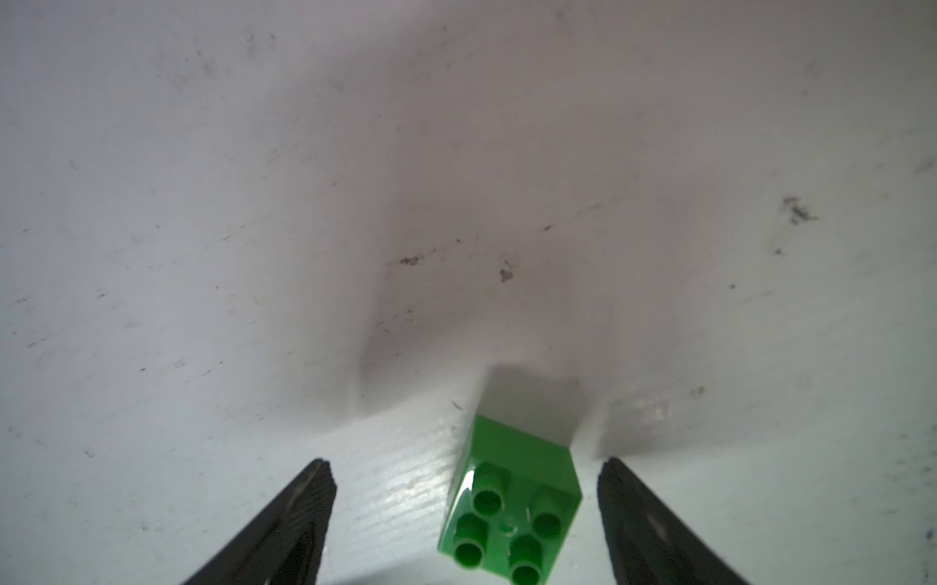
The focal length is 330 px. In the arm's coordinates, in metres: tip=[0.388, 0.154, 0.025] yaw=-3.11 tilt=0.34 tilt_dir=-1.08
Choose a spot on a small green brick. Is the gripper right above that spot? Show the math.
Small green brick: at (511, 501)
Going straight down, the gripper lands at: (468, 476)
Error right in the picture ≈ 0.013 m
Error up in the picture ≈ -0.003 m
Picture right, in the arm's axes = (cos(yaw), sin(yaw)) = (cos(-3.11), sin(-3.11)) = (-1.000, -0.032)
Picture up, in the arm's axes = (-sin(yaw), cos(yaw)) = (0.032, -1.000)
Move = error right · picture right + error up · picture up = 0.013 · (-1.000, -0.032) + (-0.003) · (0.032, -1.000) = (-0.013, 0.003) m
Goal = tip + move = (0.388, 0.154) + (-0.013, 0.003) = (0.375, 0.157) m
Distance to move = √((-0.013)² + 0.003²) = 0.013 m
Lined up (within 0.02 m)? 0.013 < 0.02, so yes
